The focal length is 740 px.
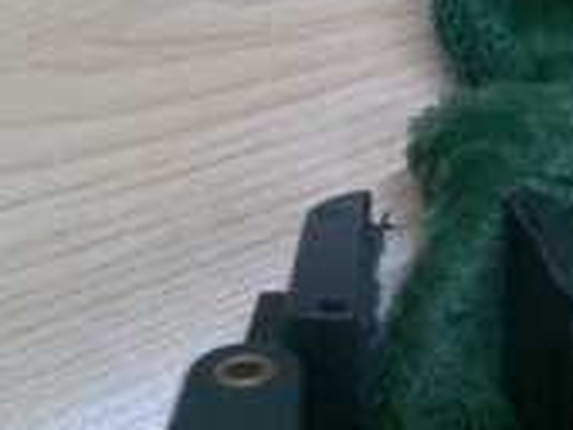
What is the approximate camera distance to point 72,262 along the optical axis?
116 mm

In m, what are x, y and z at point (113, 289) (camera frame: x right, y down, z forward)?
(-0.026, 0.011, 0.114)

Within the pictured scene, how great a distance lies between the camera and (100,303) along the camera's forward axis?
0.371 feet

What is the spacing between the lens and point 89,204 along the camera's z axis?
4.70 inches

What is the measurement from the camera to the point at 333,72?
12.9 cm

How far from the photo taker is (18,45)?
131 millimetres

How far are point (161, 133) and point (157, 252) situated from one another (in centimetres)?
2.1

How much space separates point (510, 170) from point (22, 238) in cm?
7.4

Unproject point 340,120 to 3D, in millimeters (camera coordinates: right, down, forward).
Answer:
(9, -16, 125)

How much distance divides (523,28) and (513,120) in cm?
2.7

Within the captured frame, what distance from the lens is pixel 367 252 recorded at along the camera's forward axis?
0.090m

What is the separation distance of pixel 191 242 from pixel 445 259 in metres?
0.046

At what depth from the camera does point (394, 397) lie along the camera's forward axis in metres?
0.083

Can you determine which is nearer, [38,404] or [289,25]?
[38,404]

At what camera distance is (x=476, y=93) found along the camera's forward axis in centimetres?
9.5

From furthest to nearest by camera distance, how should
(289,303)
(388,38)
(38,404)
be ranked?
(388,38) → (38,404) → (289,303)

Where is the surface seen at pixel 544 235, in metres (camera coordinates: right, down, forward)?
(0.028, 0.002, 0.078)

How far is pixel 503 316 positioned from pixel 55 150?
0.077 meters

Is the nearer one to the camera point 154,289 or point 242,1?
point 154,289

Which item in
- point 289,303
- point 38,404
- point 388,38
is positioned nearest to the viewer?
point 289,303

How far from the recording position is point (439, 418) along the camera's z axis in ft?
0.265

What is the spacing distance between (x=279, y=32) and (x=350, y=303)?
71 mm

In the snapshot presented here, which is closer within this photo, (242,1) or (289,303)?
(289,303)
